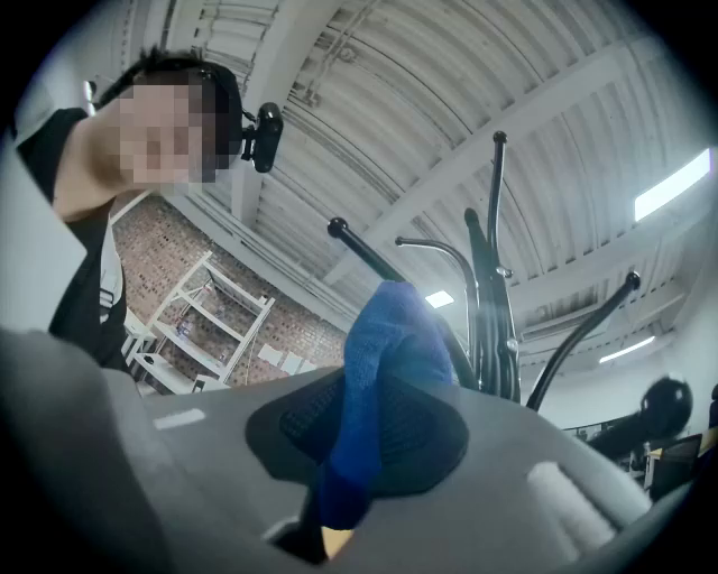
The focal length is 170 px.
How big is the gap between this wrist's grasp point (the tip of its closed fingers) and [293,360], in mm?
2637

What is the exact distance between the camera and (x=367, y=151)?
1261mm

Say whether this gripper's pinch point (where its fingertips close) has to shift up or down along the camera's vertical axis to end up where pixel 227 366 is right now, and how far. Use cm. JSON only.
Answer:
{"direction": "down", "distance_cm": 76.8}

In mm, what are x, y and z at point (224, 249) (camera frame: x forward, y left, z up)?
(2208, 2172, 551)

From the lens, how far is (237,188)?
1558 mm

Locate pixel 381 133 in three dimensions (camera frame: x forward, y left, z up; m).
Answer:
(1.111, -0.155, 1.231)

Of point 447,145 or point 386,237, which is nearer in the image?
point 447,145

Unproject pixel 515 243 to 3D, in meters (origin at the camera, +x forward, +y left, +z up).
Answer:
(1.360, -1.557, 0.415)

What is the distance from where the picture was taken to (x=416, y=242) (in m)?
0.33

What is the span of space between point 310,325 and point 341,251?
1291mm

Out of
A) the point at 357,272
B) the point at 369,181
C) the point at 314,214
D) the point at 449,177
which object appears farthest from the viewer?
the point at 357,272

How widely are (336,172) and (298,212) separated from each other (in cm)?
80.3

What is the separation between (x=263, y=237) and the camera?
8.795ft

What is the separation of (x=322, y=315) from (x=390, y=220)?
6.457 ft

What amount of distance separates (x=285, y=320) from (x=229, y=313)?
0.82m

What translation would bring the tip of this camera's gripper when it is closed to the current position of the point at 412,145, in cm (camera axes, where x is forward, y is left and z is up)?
(100.5, -40.4, 117.8)

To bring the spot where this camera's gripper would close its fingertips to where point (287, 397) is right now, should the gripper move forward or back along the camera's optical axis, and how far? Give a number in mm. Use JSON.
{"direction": "back", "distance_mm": 46}

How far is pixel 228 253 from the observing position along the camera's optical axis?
2232 millimetres

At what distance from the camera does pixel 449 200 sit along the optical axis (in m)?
1.35

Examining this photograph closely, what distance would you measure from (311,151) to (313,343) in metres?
2.55

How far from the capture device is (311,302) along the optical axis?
2.75 m

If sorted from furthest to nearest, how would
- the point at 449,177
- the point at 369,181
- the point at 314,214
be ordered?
the point at 314,214 > the point at 369,181 > the point at 449,177

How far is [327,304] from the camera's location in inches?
113.93

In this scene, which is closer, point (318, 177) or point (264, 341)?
point (318, 177)

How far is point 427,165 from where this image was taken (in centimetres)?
119.2

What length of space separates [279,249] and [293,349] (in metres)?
1.71
